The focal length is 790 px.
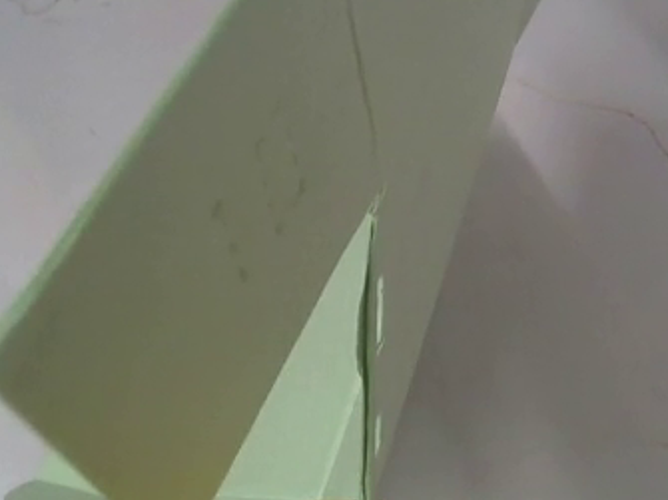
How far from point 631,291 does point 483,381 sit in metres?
0.071

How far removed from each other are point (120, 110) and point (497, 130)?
0.185 metres

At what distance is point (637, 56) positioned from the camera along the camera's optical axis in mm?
373

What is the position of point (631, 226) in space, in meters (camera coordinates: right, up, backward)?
(0.124, 0.010, -0.324)

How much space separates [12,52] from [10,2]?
0.139ft

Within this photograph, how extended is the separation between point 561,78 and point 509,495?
0.658 ft

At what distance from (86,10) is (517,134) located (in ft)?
0.812

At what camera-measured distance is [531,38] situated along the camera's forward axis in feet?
1.272

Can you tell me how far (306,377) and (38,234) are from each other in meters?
0.147

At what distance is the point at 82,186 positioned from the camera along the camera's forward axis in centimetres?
37.1

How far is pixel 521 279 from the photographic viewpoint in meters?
0.317

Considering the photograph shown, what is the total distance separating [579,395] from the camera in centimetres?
28.8

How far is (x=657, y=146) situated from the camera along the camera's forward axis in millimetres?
344

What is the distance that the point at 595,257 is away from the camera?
0.318 m

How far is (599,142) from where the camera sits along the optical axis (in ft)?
1.146

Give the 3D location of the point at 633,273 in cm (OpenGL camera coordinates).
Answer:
(12.1, -1.0, -31.2)

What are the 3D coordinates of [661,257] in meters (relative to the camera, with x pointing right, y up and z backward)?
(0.133, -0.003, -0.315)

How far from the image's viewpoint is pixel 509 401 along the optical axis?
0.953 feet
